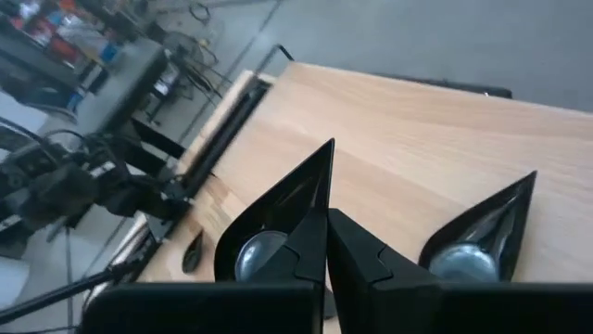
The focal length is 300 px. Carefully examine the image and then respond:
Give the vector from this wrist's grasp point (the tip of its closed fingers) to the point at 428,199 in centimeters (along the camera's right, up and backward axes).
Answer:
(8.9, -0.5, -11.6)

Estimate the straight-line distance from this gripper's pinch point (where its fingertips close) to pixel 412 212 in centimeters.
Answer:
14.3

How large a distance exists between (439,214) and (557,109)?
0.104 metres

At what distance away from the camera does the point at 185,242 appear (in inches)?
25.50

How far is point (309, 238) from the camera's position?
0.258 ft

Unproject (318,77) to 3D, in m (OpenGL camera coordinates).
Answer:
(0.027, 0.114, -0.377)

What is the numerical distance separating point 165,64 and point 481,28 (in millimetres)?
1287

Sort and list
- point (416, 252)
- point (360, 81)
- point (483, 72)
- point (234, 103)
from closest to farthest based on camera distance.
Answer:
point (416, 252), point (360, 81), point (234, 103), point (483, 72)

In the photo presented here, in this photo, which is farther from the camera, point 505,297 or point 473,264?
point 473,264

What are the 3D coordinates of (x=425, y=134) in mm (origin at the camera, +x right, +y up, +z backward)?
(109, 29, -252)

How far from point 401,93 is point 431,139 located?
63 mm

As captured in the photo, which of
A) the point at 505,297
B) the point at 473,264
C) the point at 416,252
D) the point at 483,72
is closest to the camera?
the point at 505,297

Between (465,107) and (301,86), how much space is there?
0.207 meters

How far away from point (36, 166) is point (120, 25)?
3.528 feet

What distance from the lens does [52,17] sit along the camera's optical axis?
113.7cm

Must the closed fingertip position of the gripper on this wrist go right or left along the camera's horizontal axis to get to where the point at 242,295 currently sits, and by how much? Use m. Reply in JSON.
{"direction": "left", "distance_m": 0.017}

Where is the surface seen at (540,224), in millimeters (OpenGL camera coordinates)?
(145, -34, -176)

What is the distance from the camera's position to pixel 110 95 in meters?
1.116

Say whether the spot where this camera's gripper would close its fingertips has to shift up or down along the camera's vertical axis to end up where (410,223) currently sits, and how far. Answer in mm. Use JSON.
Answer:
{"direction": "down", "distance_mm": 23}

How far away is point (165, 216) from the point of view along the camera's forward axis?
0.688 m

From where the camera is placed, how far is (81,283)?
63.1 cm

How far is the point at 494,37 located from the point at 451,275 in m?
1.376

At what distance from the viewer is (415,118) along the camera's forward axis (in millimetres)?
264

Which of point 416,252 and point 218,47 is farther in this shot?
point 218,47

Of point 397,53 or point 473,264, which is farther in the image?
point 397,53

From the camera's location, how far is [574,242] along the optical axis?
16.4cm

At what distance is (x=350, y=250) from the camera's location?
72 millimetres
